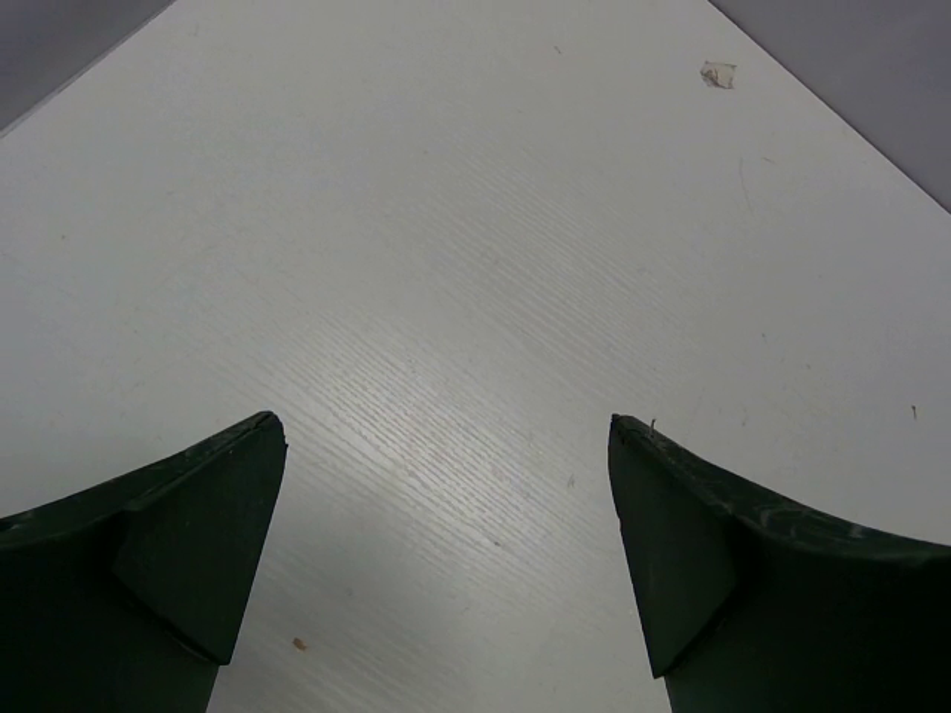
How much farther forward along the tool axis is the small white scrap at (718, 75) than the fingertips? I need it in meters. 0.331 meters.
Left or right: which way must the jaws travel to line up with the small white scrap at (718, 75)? Right.
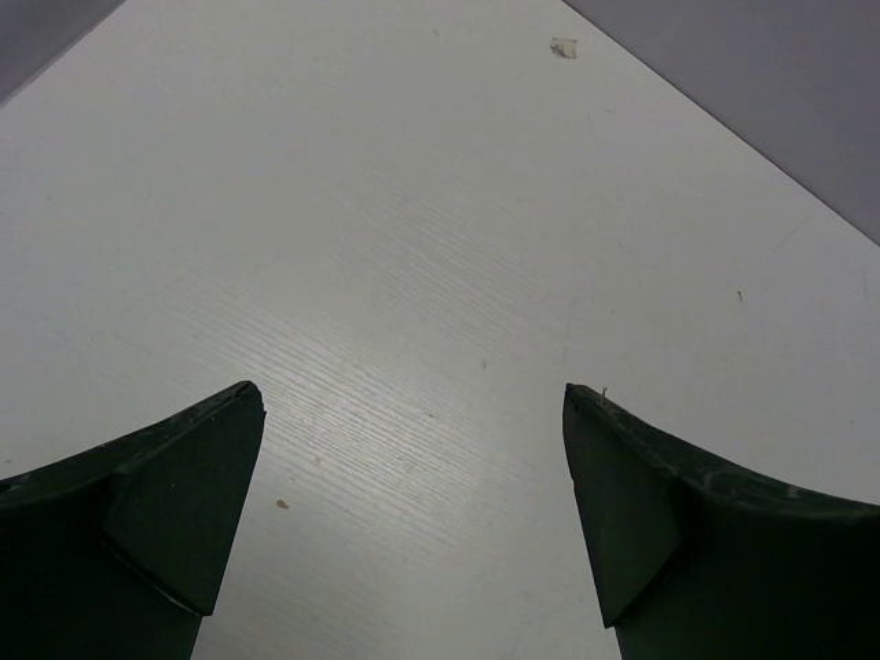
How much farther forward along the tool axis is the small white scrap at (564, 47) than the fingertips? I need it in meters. 0.415 meters.
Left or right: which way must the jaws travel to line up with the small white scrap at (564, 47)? Right.
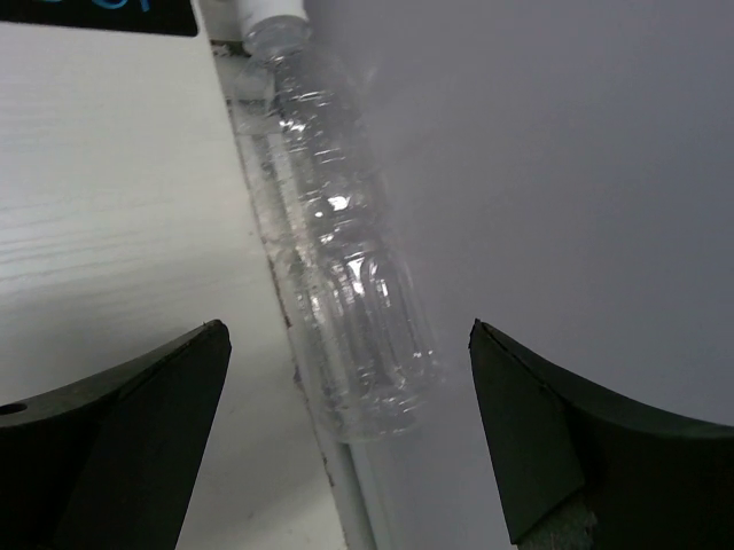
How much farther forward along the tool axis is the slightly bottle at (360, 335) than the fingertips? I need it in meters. 0.040 meters.
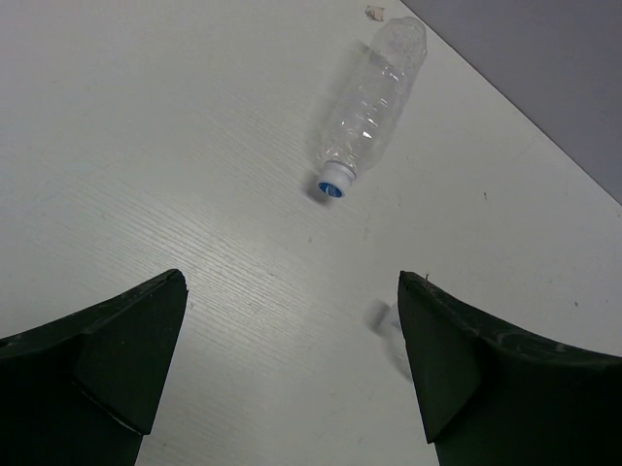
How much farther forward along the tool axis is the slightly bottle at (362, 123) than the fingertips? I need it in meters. 0.280 meters.
